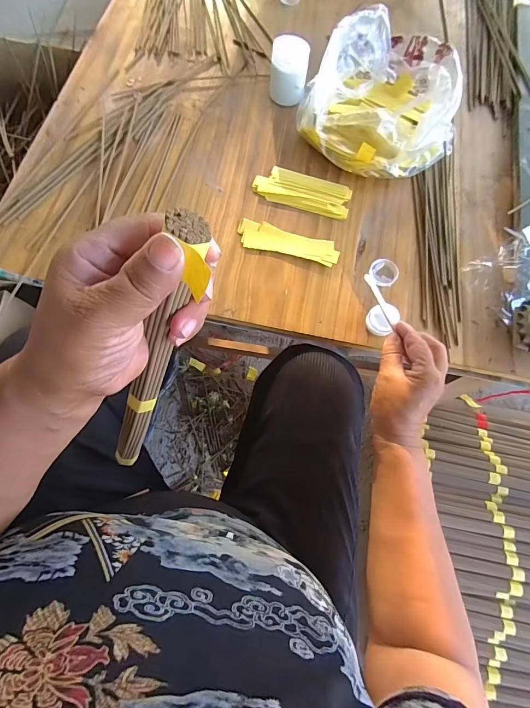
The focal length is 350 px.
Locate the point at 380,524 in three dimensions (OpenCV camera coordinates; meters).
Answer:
(0.110, 0.163, 0.331)

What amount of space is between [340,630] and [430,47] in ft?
2.38

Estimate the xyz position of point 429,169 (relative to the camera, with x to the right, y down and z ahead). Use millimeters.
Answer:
(248, -279, 521)

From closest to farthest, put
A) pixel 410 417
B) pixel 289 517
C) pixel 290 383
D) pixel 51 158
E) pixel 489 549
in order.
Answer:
pixel 410 417 < pixel 289 517 < pixel 290 383 < pixel 51 158 < pixel 489 549

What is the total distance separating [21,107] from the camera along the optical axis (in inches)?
25.31

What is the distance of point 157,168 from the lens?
0.50 meters

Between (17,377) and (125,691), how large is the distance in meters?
0.15

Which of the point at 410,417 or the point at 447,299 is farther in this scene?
the point at 447,299

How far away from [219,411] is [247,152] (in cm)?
53.9

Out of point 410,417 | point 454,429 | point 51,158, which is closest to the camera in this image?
point 410,417

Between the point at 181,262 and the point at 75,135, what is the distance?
521 mm

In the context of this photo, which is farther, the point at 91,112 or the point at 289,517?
the point at 91,112

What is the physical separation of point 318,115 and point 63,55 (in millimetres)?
500

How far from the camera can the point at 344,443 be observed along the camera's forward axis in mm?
401

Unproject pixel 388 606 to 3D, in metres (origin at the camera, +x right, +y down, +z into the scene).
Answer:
(0.108, 0.220, 0.301)

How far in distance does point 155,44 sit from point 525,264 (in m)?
0.67

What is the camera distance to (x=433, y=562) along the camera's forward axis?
0.30m

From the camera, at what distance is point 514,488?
2.456ft

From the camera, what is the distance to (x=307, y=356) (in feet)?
1.42

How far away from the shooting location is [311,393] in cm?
40.8

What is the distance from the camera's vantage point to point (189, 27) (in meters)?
0.59

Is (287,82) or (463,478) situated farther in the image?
(463,478)

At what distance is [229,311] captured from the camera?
44.1 cm
